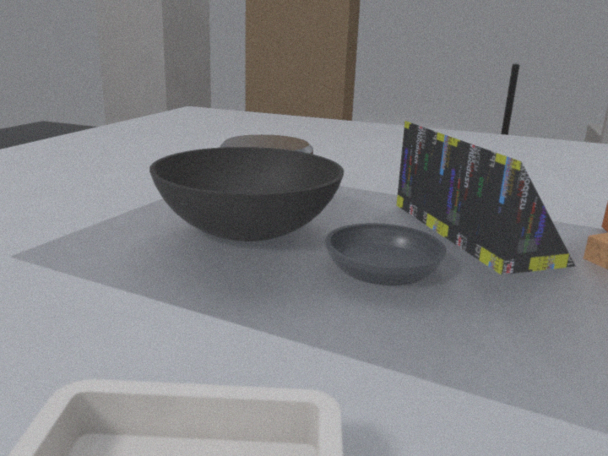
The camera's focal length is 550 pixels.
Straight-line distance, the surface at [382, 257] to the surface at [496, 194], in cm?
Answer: 7.7 centimetres
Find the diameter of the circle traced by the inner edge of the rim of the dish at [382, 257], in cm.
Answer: 6.6 centimetres
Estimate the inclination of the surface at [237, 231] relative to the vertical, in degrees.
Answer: 46°
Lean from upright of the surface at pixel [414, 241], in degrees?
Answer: 27°
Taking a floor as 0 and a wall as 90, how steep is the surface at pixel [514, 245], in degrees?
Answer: 90°
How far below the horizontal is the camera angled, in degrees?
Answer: 20°
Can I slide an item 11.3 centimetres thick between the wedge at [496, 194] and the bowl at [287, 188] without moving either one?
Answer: no
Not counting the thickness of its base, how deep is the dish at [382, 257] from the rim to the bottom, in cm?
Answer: 1.2 centimetres
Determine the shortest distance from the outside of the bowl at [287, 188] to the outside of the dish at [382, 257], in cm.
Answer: 1.7 centimetres
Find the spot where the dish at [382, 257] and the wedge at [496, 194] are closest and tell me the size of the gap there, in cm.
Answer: 2.9 centimetres
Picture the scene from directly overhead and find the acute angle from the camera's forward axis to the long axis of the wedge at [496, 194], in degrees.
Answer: 19°
